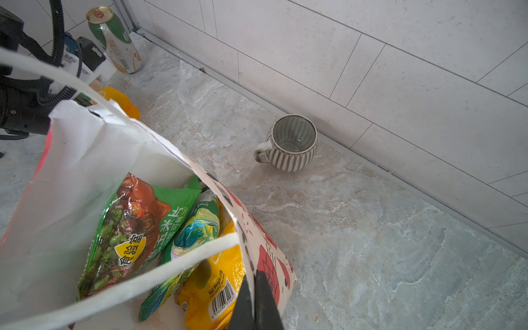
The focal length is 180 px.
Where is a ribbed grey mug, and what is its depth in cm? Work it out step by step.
Location: (283, 151)
Endpoints: (274, 165), (309, 120)
Size in the image = √((309 − 274)² + (165 − 120)²) = 57 px
Physical size ≈ 10.8 cm
Depth = focal length × physical size / size in the image = 180 × 10.8 / 57 = 34.1 cm
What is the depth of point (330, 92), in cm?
37.3
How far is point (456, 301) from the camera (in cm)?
32.3
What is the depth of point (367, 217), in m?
0.372
